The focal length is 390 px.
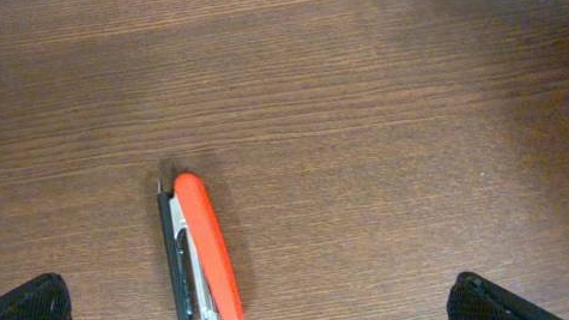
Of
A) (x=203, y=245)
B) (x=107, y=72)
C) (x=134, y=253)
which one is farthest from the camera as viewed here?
(x=107, y=72)

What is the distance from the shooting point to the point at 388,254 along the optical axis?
10.40 inches

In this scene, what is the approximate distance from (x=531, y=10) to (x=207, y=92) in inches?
9.52

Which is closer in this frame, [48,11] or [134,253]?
[134,253]

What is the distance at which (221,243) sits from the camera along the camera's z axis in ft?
0.84

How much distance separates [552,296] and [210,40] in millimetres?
292

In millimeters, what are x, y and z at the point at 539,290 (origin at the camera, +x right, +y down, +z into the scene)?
(162, 83, 256)

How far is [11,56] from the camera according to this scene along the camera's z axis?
304 millimetres

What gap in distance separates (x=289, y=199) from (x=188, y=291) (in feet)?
0.30

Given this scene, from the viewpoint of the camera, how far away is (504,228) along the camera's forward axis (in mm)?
263

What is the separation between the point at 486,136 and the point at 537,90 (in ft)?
0.16

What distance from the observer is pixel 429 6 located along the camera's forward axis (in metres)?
0.29

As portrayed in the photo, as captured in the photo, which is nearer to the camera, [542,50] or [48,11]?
[542,50]

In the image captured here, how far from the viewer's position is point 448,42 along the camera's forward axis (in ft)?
0.94

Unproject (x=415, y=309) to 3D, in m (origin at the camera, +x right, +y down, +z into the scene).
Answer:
(0.084, 0.097, 0.258)

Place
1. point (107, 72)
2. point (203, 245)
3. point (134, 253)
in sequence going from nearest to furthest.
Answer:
point (203, 245)
point (134, 253)
point (107, 72)

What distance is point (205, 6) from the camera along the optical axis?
0.987ft

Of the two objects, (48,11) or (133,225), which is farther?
(48,11)

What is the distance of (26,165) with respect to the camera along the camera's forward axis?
0.29m

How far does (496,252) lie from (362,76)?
148mm

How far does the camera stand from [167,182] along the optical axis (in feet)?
0.92

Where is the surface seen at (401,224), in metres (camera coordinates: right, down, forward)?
(0.079, 0.043, 0.267)

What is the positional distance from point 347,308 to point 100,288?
174mm
